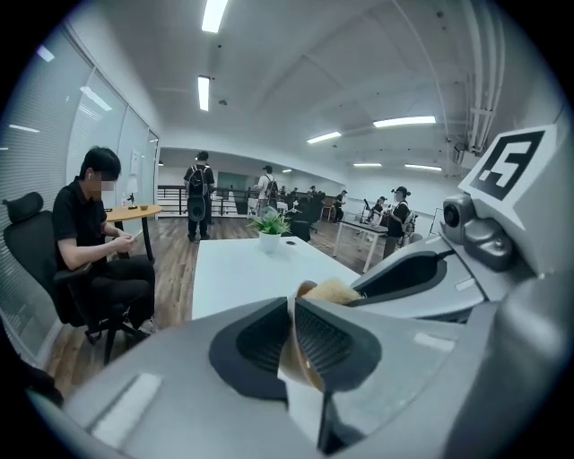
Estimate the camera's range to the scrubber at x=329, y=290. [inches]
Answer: 4.1 in
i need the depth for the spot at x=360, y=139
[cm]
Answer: 339.8 cm
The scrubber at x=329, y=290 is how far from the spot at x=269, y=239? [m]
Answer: 0.503 m
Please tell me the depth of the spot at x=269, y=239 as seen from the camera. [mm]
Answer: 592 mm
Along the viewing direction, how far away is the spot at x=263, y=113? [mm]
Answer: 2923 mm
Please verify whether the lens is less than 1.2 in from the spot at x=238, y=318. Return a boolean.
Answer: False
